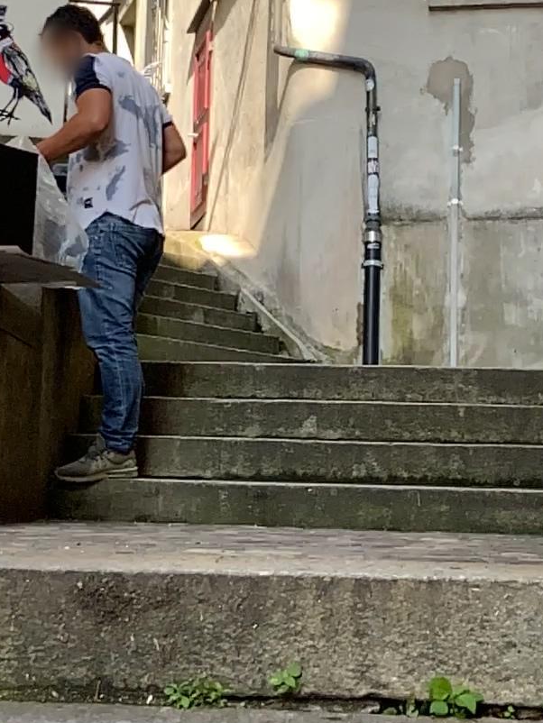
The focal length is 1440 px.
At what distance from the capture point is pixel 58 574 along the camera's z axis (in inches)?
77.9

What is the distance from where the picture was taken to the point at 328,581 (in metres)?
1.95

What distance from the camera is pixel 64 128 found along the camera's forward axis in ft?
15.9

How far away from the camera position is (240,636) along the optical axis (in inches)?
75.3

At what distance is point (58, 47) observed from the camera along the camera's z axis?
187 inches

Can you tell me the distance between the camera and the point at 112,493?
449 cm

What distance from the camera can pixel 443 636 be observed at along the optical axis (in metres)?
1.90

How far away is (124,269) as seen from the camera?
488cm

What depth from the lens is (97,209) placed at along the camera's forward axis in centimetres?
483
